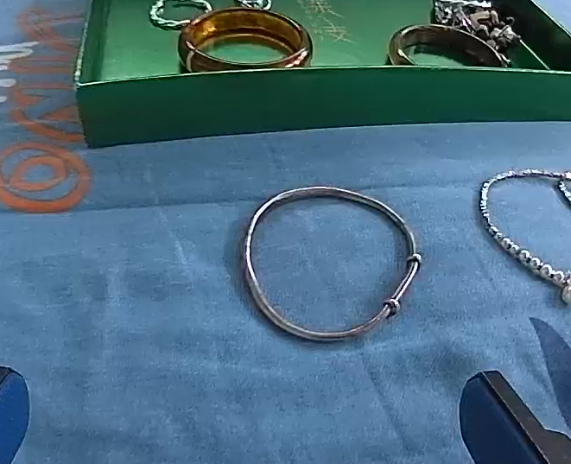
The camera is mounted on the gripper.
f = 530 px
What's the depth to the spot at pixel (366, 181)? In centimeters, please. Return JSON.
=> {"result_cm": 23.5}
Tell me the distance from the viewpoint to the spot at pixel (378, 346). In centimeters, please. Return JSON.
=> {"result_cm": 18.5}
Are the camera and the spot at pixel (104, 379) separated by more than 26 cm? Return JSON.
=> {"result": false}
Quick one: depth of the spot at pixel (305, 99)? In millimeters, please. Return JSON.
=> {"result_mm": 242}
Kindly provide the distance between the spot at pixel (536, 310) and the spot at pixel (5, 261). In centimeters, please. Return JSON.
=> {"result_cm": 21.6}
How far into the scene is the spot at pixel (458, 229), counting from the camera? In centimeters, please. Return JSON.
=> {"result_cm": 22.1}
